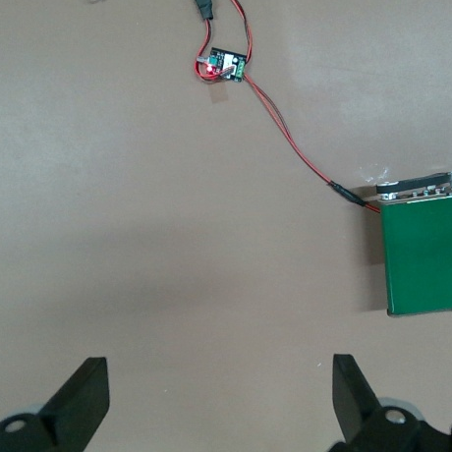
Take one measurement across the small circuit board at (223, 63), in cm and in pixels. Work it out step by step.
Actual span ≈ 4.9 cm
Endpoints: (208, 60), (244, 69)
Span in the image = sqrt((244 - 208)^2 + (69 - 60)^2) = 37 px
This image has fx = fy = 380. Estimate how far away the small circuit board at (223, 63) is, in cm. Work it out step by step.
Depth = focal length * actual span / span in the image = 380 * 4.9 / 37 = 50.3 cm
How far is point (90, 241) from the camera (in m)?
0.57
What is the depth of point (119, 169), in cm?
54.9
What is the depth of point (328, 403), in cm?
60.7
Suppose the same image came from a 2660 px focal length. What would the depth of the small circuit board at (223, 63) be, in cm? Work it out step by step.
Depth = focal length * actual span / span in the image = 2660 * 4.9 / 37 = 352.3 cm
